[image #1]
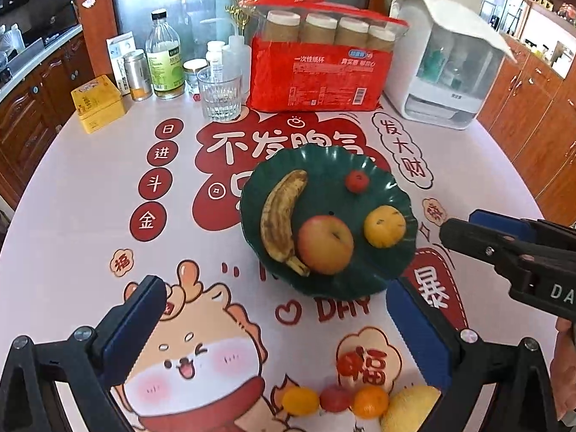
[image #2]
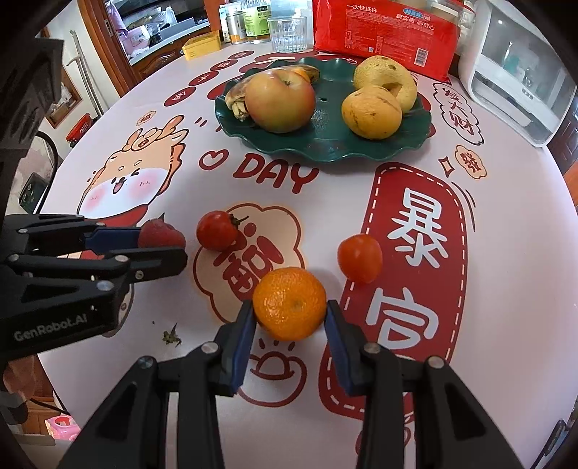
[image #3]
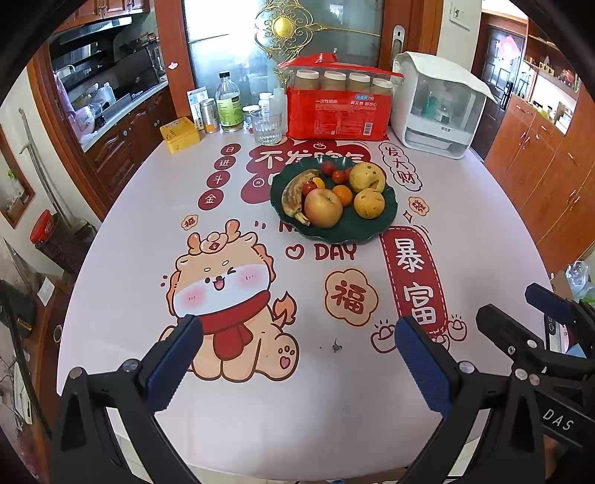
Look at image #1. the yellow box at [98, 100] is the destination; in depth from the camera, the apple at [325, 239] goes farther
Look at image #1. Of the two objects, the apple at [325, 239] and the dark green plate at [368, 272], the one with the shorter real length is the apple.
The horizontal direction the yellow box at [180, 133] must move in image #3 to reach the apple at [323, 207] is right.
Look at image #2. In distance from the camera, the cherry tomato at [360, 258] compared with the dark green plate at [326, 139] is closer.
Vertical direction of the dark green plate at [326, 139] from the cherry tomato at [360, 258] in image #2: up
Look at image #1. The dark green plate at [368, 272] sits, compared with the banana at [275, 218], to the right in the photo.
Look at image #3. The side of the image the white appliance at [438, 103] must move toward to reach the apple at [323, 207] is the left.
